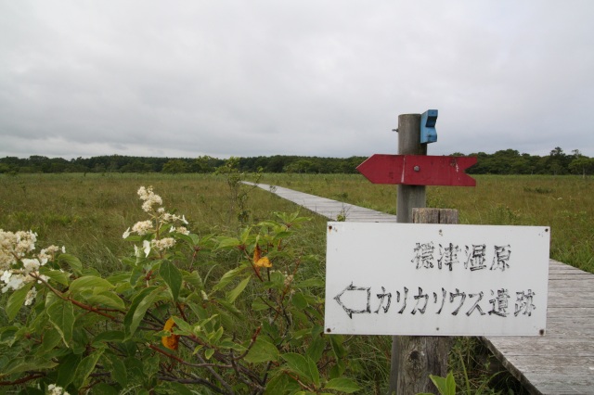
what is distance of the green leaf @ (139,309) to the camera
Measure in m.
The green leaf @ (139,309) has a depth from the camera of 1.114 metres.

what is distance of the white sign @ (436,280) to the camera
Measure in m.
The white sign @ (436,280) has a depth from the camera of 1.332 metres.

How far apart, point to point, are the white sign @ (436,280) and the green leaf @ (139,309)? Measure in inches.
Straight-line distance, the white sign @ (436,280) to the green leaf @ (139,309): 29.3 inches.

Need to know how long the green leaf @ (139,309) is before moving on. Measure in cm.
At full length, the green leaf @ (139,309) measures close to 13.2 centimetres.

